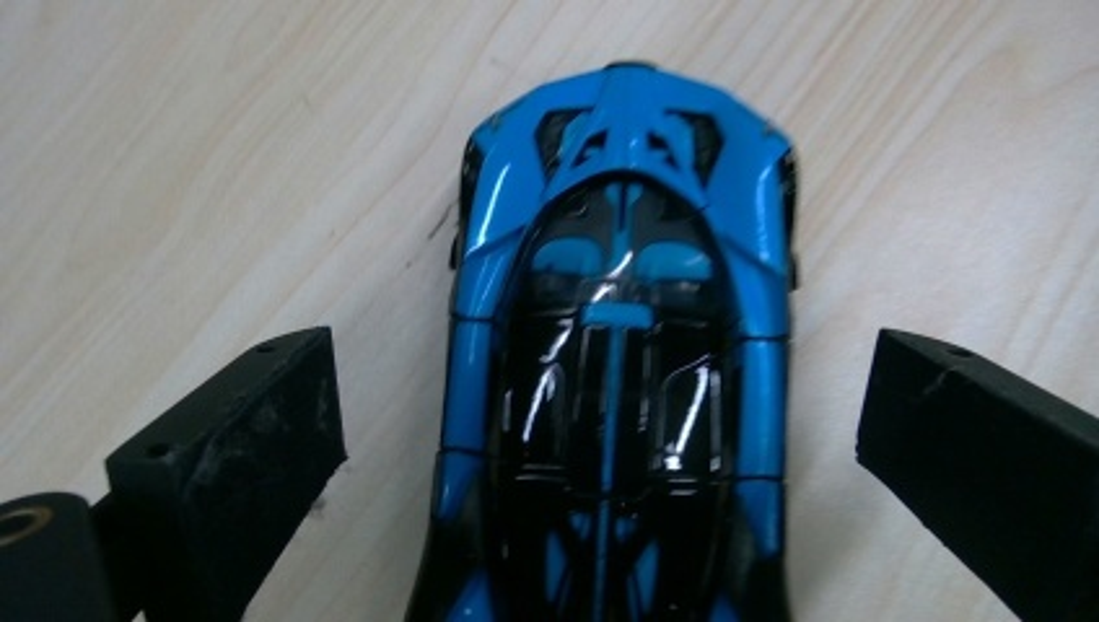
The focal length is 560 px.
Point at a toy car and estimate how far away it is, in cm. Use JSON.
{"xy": [607, 498], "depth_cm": 9.3}
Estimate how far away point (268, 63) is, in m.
0.158
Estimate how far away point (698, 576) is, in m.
0.092
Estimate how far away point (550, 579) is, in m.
0.092
